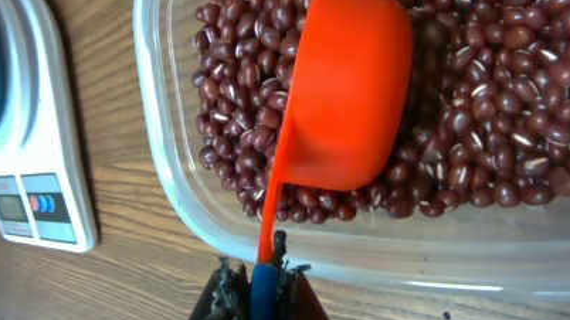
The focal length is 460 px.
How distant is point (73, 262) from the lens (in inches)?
14.73

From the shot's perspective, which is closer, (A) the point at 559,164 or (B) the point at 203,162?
(A) the point at 559,164

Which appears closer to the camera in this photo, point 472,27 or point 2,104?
point 472,27

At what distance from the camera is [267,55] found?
15.0cm

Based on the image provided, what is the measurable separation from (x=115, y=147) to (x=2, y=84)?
0.091 m

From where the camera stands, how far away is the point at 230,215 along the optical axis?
158mm

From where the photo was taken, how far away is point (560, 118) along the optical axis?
4.59 inches

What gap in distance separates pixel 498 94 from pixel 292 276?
0.079 meters

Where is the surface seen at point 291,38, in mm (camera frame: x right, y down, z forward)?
(2, -38, 142)

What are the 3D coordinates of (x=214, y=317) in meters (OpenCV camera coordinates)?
(-0.011, 0.024, 0.070)

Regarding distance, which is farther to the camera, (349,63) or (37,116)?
(37,116)

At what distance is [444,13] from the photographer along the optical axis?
0.430 feet

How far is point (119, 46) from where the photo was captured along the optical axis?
0.291m

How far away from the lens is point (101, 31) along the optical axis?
30.0cm

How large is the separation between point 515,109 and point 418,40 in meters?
0.032

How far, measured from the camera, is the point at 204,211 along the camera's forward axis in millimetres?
159

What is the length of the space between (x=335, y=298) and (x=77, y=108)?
0.771 ft
